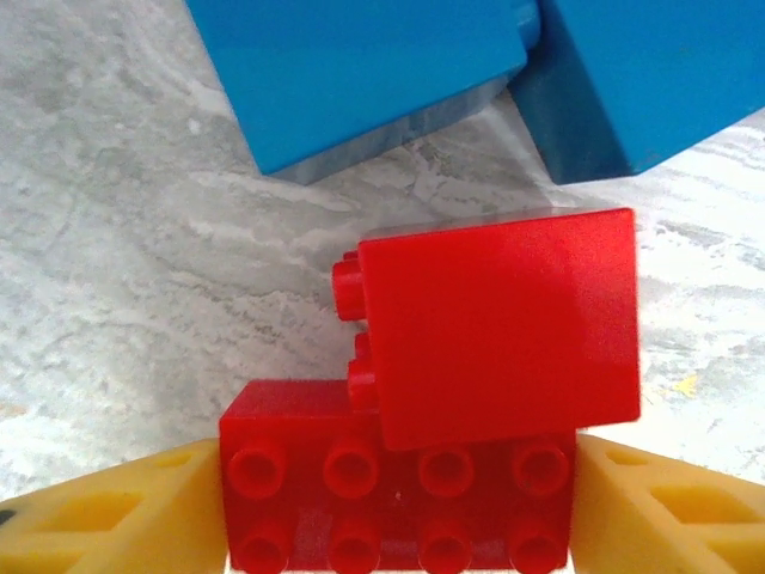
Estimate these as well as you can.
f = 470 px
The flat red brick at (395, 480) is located 1.0 centimeters from the end effector's fingertips.
